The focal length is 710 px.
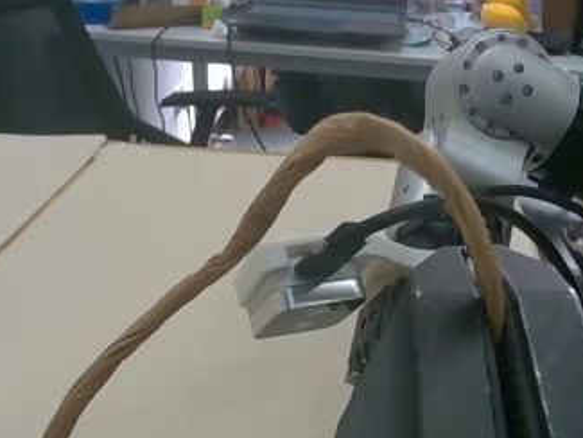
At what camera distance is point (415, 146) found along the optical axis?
8.1cm

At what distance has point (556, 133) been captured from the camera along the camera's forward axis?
355mm

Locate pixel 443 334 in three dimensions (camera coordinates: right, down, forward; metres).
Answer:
(0.015, 0.011, 0.068)

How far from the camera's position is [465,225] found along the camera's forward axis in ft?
0.253

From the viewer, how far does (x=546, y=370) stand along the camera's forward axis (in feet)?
0.204

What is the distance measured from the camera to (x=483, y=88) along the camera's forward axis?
35.5 centimetres

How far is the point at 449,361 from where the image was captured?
0.064 metres

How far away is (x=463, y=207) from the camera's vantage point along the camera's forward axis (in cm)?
7.8

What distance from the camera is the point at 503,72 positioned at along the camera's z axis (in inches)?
13.92

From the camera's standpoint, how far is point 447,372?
0.063m
